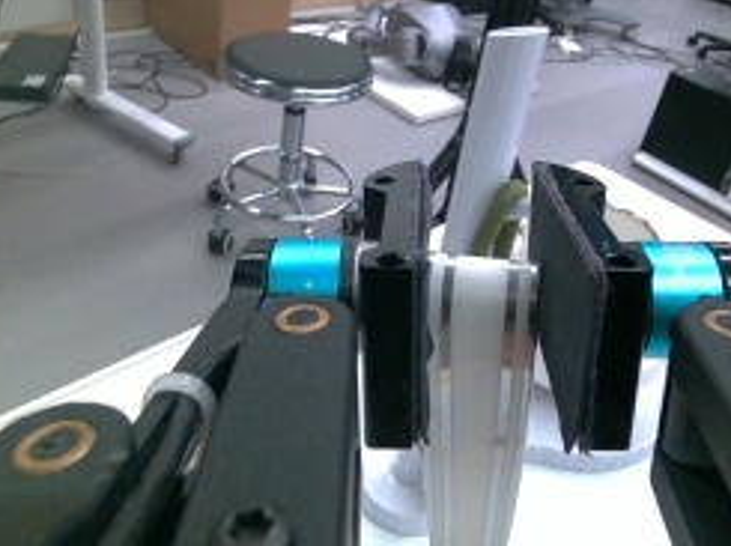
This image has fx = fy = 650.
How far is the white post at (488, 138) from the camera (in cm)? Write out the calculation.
Real span: about 2.0 cm
Edges: (462, 132), (518, 145)
Apparent span = sqrt((518 - 462)^2 + (145 - 132)^2) = 57 px
Depth = focal length * real span / apparent span = 650 * 2.0 / 57 = 22.8 cm
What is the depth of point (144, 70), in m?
2.189
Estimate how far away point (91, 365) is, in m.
1.149
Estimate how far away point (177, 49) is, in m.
2.372
